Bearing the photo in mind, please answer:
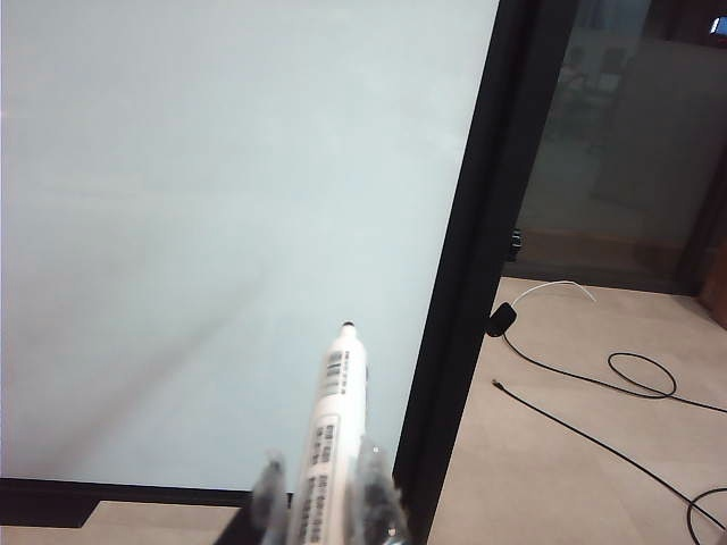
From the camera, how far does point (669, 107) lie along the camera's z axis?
90.41 inches

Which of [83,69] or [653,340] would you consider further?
[653,340]

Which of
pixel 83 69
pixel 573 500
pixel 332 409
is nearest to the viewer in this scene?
pixel 332 409

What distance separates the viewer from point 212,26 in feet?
0.84

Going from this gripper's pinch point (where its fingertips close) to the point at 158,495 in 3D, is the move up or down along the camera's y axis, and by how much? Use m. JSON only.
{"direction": "down", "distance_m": 0.124}

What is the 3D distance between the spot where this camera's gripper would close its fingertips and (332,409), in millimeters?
23

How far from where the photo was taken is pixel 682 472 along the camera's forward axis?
1.47 meters

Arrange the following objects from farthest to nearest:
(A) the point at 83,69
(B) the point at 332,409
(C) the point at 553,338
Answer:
(C) the point at 553,338
(A) the point at 83,69
(B) the point at 332,409

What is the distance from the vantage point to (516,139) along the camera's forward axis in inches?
10.86

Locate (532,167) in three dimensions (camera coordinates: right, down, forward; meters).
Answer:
(0.089, -0.057, 0.283)

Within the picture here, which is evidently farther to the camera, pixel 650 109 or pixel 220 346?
pixel 650 109

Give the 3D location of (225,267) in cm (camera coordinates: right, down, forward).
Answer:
(-8.6, -0.2, 30.9)

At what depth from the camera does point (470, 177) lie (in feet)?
0.96

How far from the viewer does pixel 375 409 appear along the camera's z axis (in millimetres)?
362

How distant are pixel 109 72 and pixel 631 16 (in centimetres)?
240.9

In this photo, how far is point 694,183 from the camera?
2.46 m

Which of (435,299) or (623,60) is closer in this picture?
(435,299)

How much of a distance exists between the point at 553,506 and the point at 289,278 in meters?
1.23

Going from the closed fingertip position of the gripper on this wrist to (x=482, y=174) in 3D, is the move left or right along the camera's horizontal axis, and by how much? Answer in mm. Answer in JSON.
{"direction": "right", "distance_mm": 72}

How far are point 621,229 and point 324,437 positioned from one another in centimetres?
274.1

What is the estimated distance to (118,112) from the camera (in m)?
0.27

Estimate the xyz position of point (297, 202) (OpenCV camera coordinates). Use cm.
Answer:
(-4.2, -3.9, 29.7)

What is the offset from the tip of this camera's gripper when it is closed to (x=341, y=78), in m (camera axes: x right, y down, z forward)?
(-0.006, -0.138, 0.176)

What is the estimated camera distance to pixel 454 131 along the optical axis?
0.29 meters

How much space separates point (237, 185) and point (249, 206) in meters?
0.01

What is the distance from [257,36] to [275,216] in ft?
0.31

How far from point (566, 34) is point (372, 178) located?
12.1cm
